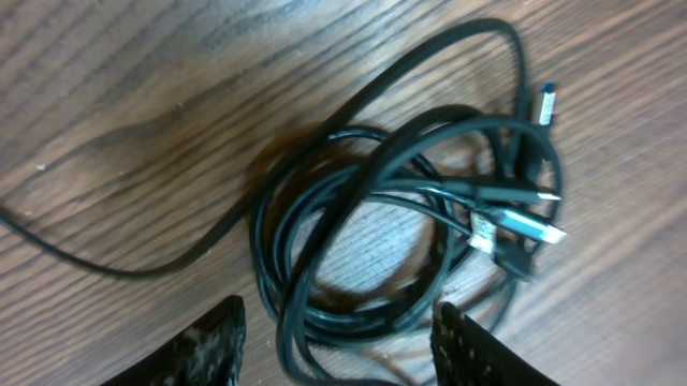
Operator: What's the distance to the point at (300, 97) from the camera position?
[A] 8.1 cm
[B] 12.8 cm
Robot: [B]
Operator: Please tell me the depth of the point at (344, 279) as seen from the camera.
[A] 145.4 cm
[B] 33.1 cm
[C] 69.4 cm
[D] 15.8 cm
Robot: [D]
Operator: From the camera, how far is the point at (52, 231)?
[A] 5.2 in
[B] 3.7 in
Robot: [A]
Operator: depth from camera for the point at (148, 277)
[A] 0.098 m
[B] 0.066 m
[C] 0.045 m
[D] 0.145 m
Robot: [D]
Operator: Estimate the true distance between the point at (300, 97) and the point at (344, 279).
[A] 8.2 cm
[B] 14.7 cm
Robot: [A]
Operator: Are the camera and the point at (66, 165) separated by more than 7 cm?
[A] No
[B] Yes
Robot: [B]
